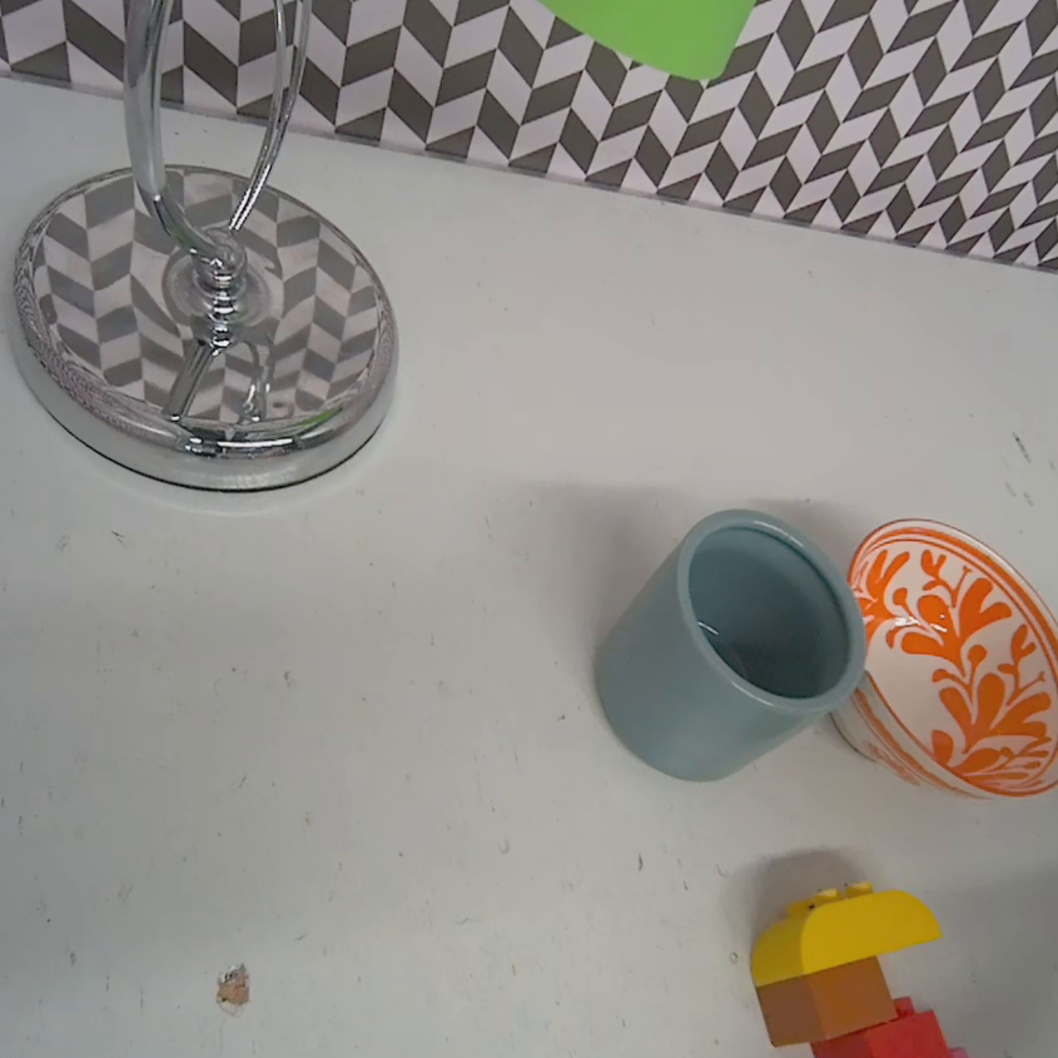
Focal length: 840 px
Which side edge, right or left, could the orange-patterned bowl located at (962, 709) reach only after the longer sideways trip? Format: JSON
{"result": "left"}
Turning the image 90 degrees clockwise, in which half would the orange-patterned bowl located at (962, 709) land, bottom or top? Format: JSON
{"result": "bottom"}
